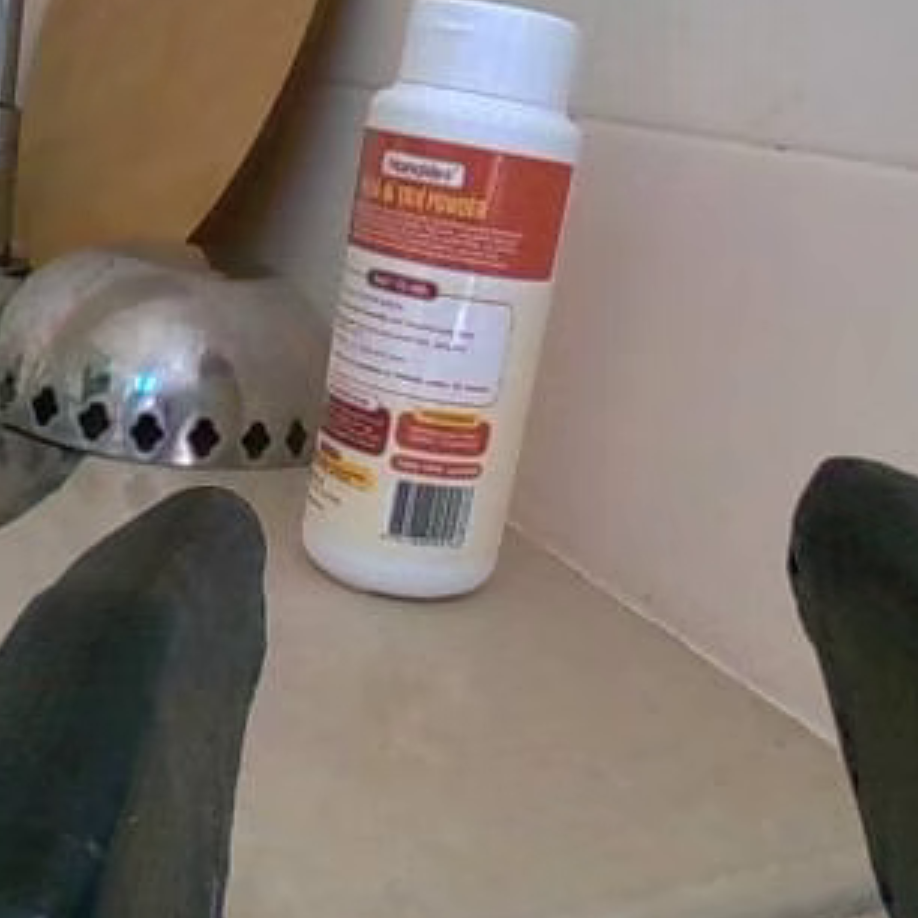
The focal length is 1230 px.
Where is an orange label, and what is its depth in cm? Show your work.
Position in the image: (457, 208)
Edges: (359, 189), (559, 226)
Size in pixels = √((559 − 359)² + (226 − 189)²) = 203 px
Actual size ≈ 4.7 cm
Depth = focal length × actual size / size in pixels = 1230 × 4.7 / 203 = 28.5 cm
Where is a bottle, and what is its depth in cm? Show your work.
Position in the image: (469, 151)
Edges: (384, 593), (497, 4)
Size in pixels = √((497 − 384)² + (593 − 4)²) = 600 px
Actual size ≈ 13.8 cm
Depth = focal length × actual size / size in pixels = 1230 × 13.8 / 600 = 28.3 cm
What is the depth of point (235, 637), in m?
0.092
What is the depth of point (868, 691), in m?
0.088
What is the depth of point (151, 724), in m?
0.067
